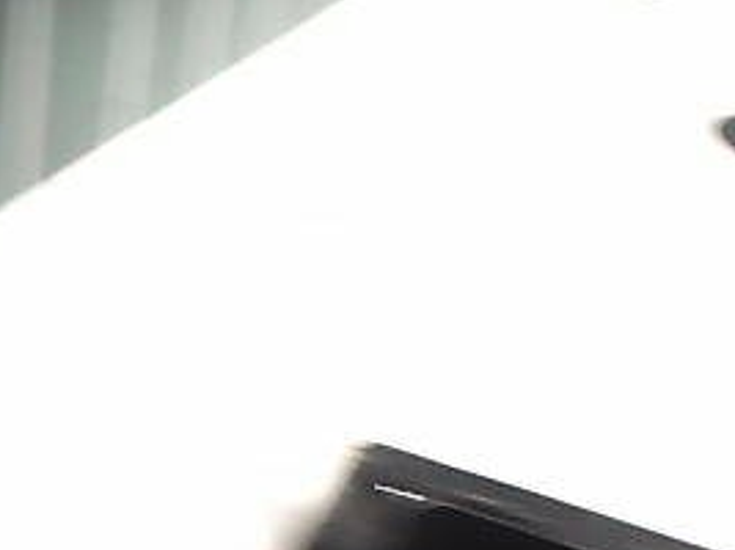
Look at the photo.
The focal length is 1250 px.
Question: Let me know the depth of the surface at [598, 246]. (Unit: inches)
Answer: 24.6 in

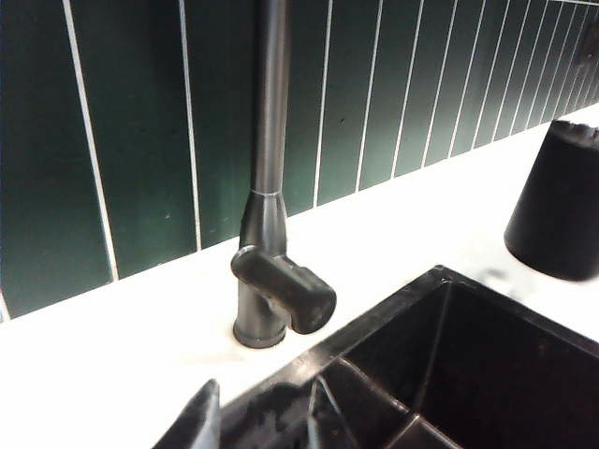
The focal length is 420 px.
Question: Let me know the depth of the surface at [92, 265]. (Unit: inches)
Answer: 13.1 in

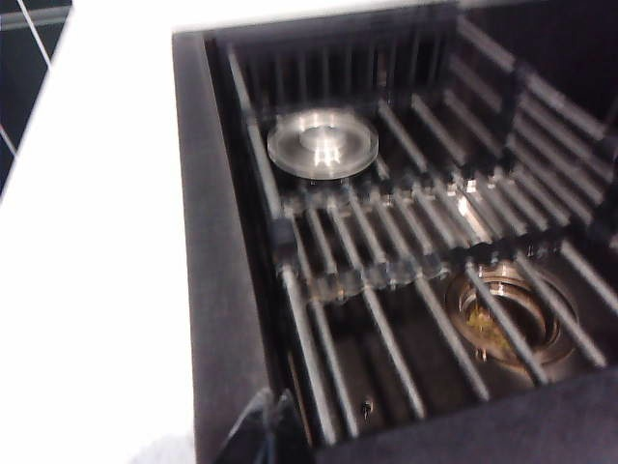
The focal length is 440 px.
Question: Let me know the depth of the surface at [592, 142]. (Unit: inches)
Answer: 9.9 in

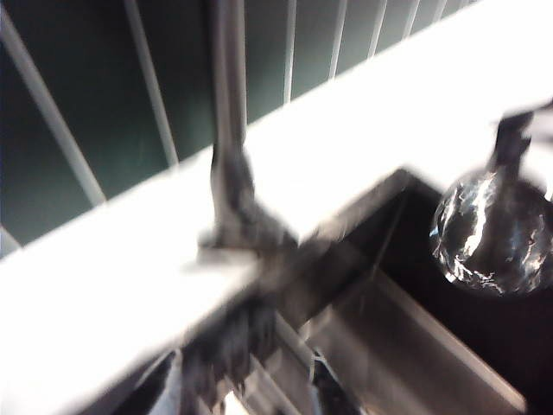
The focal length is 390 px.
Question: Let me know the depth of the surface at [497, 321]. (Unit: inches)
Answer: 19.3 in

